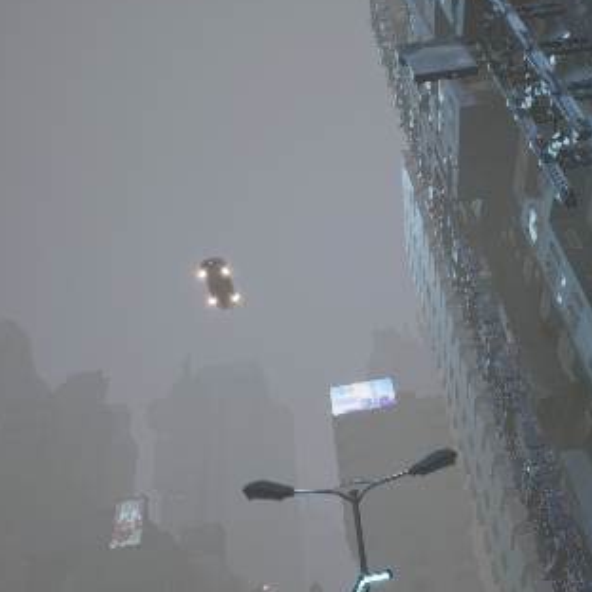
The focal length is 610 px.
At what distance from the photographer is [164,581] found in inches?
3053

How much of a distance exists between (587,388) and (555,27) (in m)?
15.8

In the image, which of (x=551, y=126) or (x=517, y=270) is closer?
(x=551, y=126)

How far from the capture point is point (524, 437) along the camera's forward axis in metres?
27.4

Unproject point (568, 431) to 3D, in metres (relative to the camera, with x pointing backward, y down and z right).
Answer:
(-29.14, 7.04, 14.18)

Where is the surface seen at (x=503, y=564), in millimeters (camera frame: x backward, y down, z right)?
(-51157, 24396, 19033)

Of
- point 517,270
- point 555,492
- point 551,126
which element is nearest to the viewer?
point 555,492

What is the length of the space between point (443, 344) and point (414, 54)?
147 ft

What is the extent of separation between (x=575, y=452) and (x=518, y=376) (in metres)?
5.04

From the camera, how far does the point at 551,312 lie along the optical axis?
29.2m

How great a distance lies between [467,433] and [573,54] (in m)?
44.0

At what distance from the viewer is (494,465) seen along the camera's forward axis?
4948cm

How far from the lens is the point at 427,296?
244 ft

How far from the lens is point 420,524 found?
75821 mm

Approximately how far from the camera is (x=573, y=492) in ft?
81.8

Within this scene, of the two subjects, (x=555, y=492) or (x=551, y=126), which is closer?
(x=555, y=492)

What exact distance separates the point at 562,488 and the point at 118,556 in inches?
2731

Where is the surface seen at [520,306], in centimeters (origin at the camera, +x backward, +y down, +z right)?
(-3228, 63, 1270)

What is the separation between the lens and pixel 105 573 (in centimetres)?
7897

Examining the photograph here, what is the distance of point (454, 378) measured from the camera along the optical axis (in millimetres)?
62653

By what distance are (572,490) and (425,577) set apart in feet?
174

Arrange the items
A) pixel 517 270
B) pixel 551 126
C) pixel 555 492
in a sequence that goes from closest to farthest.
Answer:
pixel 555 492 → pixel 551 126 → pixel 517 270
